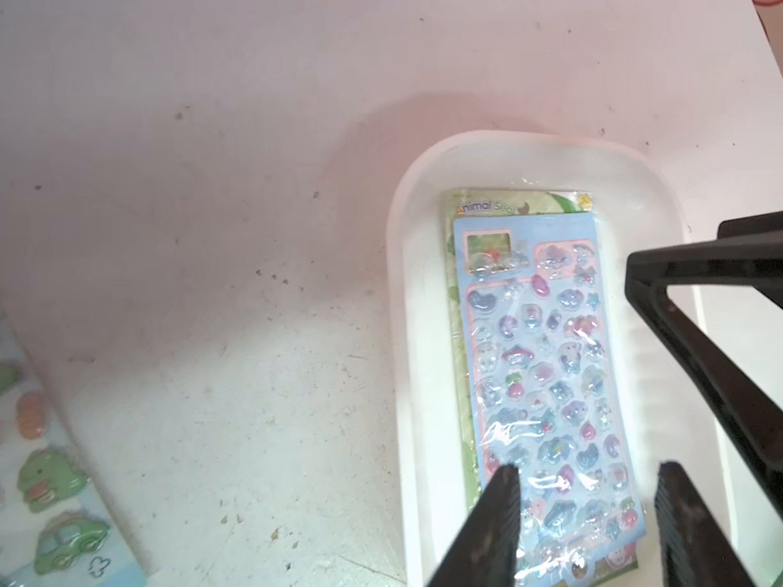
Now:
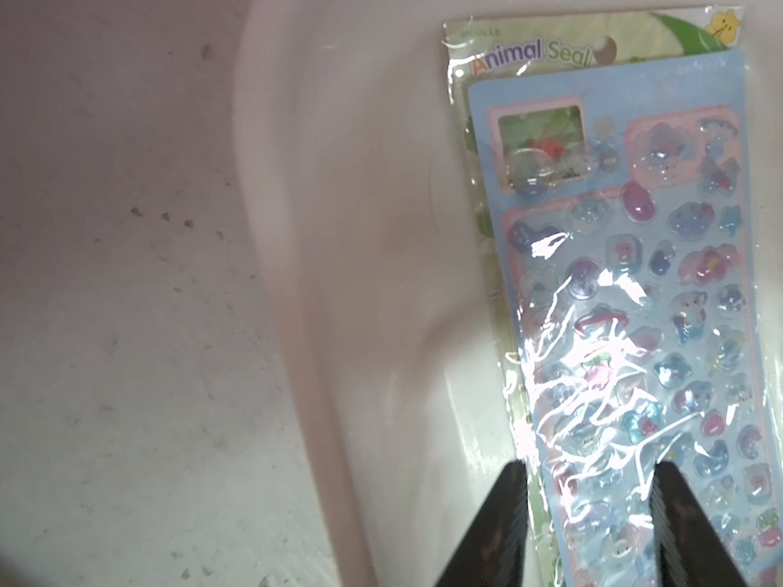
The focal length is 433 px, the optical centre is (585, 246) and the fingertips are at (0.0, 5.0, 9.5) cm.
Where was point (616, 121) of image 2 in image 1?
[528, 242]
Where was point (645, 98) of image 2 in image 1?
[544, 232]
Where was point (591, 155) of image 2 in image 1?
[515, 259]
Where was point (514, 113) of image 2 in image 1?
[475, 234]
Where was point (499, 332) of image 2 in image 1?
[452, 357]
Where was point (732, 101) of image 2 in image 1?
[590, 237]
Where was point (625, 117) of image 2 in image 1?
[533, 241]
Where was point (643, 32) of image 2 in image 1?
[543, 201]
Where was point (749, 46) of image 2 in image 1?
[597, 211]
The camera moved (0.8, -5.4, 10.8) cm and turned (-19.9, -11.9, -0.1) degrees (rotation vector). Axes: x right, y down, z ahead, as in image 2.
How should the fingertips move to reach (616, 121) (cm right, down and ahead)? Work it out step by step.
Match in image 1: (528, 242)
Lens distortion: small, but non-square pixels can throw off triangulation
Depth by eye ~ 13.7 cm
Right of the camera ~ 1.0 cm
Down from the camera ~ -3.7 cm
From the fingertips = (right, down, depth) - fingertips = (1.0, -3.7, 13.7) - (0.0, 5.0, 9.5) = (1.0, -8.7, 4.2) cm
If I closed now, would that point be between the fingertips? no
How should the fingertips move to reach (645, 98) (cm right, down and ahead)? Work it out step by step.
Match in image 1: (544, 232)
Lens distortion: small, but non-square pixels can throw off triangulation
Depth by eye ~ 13.9 cm
Right of the camera ~ 1.9 cm
Down from the camera ~ -4.5 cm
From the fingertips = (right, down, depth) - fingertips = (1.9, -4.5, 13.9) - (0.0, 5.0, 9.5) = (1.9, -9.5, 4.4) cm
If I closed now, would that point be between the fingertips? no
